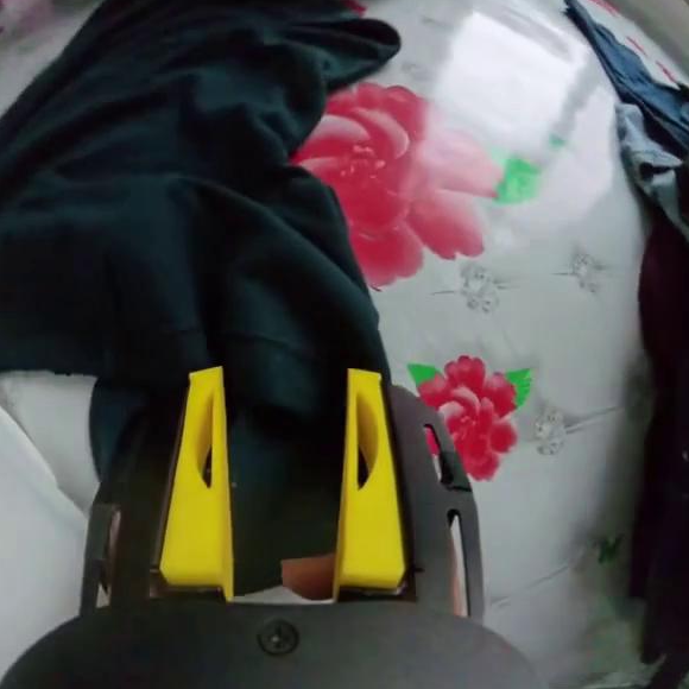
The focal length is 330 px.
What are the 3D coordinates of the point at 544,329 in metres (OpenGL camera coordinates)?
(0.188, 0.017, -0.291)

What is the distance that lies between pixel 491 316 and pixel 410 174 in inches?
5.91

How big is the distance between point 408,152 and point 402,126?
3.8cm

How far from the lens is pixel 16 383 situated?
205 mm

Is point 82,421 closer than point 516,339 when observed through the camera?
Yes

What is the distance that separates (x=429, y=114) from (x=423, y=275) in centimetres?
20.2

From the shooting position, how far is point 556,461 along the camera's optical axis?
27.2cm

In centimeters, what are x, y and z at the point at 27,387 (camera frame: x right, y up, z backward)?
(-28.0, -3.3, -20.7)

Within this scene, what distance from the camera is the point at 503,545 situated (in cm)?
25.1

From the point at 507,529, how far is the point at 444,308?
0.20 meters

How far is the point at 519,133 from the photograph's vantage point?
1.128 ft

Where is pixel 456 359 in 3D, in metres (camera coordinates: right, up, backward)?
(0.093, -0.011, -0.272)

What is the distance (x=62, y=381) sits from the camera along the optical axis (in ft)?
0.70

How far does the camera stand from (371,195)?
29.2 cm

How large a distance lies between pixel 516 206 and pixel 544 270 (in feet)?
0.23

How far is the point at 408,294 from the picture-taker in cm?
27.7

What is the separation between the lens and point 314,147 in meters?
0.30

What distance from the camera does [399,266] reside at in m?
0.28

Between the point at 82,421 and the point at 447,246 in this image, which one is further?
the point at 447,246

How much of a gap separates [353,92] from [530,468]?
1.357 feet
